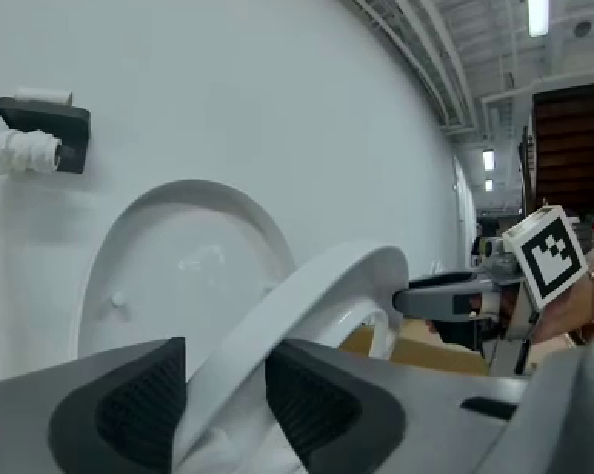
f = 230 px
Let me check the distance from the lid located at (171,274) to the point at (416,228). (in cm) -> 174.4 cm
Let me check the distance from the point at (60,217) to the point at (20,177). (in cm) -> 11.2 cm
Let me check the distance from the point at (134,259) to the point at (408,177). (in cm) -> 173.2 cm
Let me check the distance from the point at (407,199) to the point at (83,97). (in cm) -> 169.2 cm
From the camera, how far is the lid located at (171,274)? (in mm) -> The depth is 269 mm.
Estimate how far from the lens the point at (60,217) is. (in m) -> 0.279 m or so.
